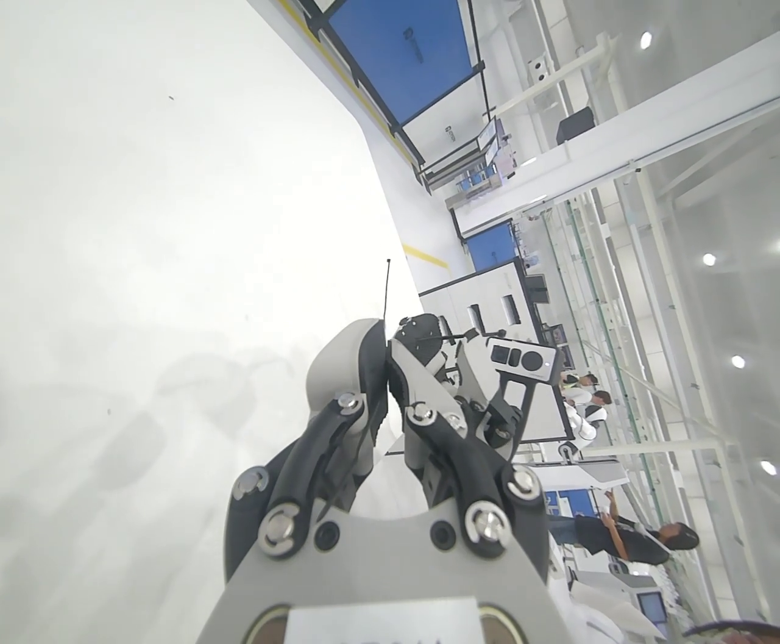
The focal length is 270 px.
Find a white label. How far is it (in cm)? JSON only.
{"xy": [431, 620], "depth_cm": 4.7}
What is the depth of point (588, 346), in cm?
364.2
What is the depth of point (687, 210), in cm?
283.8
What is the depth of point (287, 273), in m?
0.269
